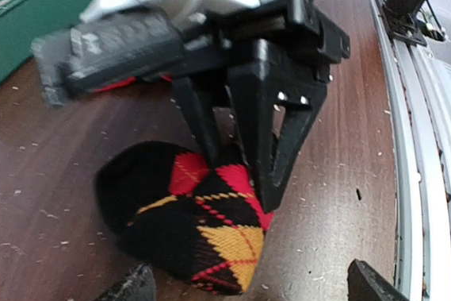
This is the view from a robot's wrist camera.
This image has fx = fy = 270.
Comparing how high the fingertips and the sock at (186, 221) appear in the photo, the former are lower.
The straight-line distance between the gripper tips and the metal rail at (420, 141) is 212 mm.
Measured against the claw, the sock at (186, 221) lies left.
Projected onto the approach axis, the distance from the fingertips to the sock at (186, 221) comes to 25 mm.
